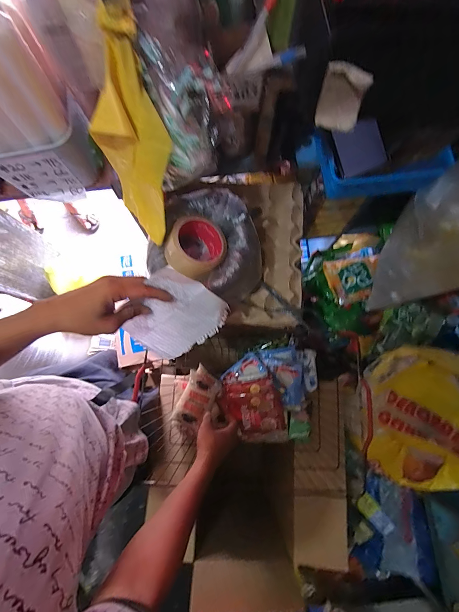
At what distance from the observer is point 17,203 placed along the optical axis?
4.604ft

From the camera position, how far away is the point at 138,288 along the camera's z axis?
1.224ft

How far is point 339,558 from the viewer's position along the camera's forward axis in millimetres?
676

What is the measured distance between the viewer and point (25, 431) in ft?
0.948

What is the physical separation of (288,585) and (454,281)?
2.366 feet

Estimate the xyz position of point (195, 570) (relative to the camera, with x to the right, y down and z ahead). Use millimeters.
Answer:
(-81, 625, 678)

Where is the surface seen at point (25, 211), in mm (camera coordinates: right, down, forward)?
(-1018, -474, 1429)

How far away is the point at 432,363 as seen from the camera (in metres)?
0.658

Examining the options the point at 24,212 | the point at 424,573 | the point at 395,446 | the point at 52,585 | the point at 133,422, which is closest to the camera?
the point at 52,585

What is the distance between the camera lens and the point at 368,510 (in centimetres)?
101.1

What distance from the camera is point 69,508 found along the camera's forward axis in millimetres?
246

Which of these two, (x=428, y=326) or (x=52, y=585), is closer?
(x=52, y=585)

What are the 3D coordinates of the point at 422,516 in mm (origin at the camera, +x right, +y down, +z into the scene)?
(639, 696, 949)

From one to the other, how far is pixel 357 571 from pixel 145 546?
3.354 feet

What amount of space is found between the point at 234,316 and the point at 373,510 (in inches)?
38.40

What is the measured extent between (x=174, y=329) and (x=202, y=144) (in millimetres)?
265

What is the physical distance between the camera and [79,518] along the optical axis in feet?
0.849

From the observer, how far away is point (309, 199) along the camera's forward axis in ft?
2.167

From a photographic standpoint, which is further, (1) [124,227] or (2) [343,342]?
(1) [124,227]

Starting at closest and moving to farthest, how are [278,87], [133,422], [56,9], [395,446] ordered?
[56,9], [278,87], [133,422], [395,446]

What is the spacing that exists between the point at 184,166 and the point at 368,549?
1336 mm

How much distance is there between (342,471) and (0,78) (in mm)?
847
